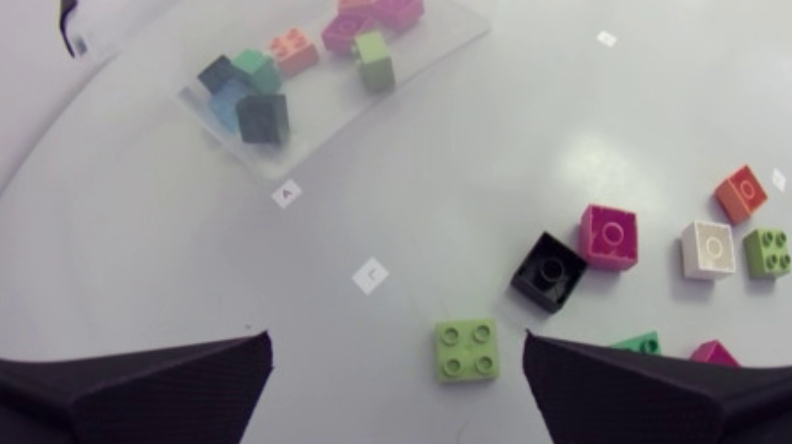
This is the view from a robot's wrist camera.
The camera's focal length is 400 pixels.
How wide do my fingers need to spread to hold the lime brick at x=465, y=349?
around 1.2 inches
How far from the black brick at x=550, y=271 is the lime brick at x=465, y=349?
around 2.5 inches
